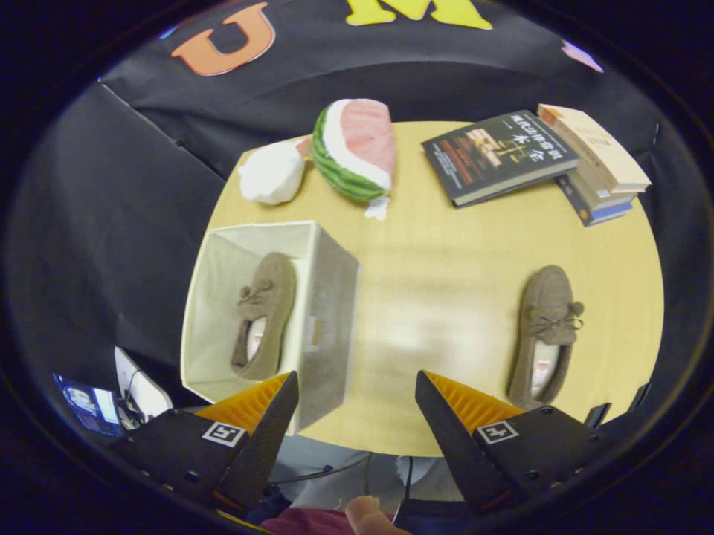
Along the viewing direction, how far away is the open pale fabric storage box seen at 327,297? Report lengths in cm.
27.2 cm
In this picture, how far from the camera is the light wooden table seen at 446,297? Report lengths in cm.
33.8 cm
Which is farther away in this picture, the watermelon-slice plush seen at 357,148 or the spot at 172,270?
the spot at 172,270
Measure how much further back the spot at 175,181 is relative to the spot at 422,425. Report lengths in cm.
41.9 cm
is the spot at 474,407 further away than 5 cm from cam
yep
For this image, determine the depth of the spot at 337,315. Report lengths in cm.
30.1 cm
